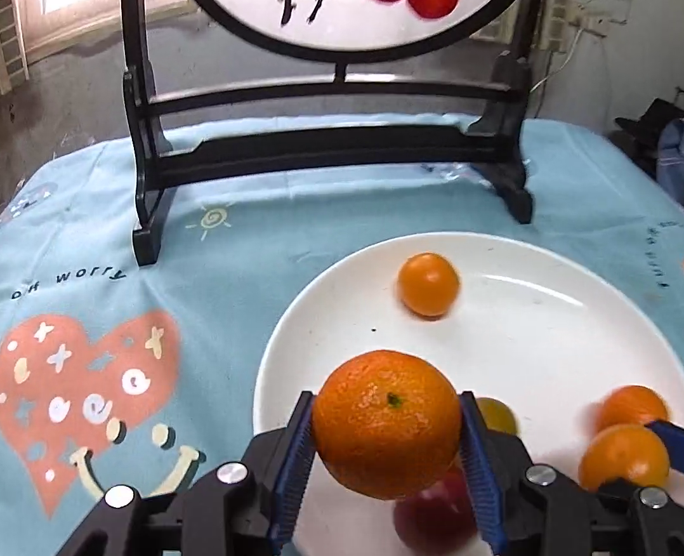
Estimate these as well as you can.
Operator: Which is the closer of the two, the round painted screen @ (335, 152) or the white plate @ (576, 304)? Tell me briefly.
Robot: The white plate is closer to the camera.
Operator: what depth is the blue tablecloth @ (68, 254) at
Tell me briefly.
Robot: I'd say 11.3 in.
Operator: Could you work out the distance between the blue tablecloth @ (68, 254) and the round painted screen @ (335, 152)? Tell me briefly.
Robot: 10.2 in
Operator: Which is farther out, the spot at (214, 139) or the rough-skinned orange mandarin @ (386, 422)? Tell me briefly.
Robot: The spot at (214, 139), it's more distant.
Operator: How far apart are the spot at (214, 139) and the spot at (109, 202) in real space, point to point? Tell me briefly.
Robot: Roughly 5.4 in in a straight line.
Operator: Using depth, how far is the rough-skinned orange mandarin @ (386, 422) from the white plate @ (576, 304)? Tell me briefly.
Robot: That's roughly 8.4 in.
